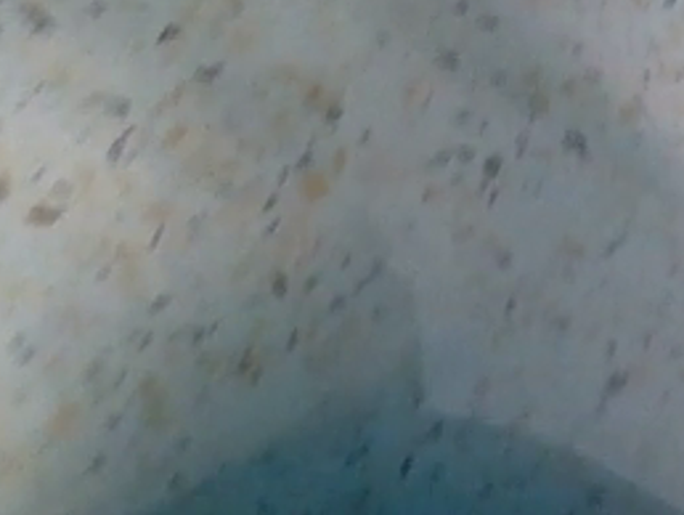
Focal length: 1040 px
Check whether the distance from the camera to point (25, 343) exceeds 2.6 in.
yep
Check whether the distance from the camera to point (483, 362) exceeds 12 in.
nope
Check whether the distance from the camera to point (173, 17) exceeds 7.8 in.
nope
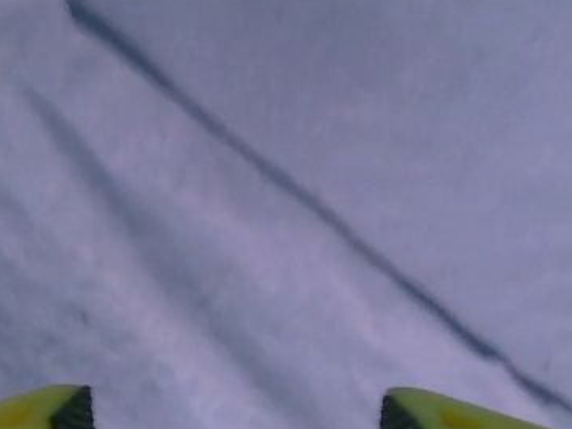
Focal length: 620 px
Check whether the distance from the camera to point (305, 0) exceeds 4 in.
yep
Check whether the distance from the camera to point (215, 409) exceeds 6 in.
yep
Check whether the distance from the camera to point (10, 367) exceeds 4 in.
yep
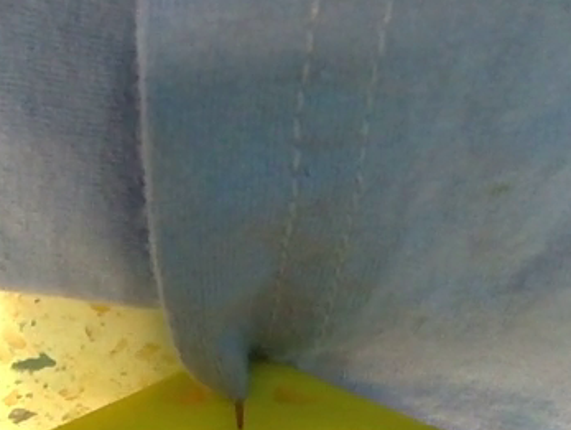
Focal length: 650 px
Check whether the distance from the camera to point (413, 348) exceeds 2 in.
yep
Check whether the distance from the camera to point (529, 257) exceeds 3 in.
yep
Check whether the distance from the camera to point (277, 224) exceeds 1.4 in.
yep
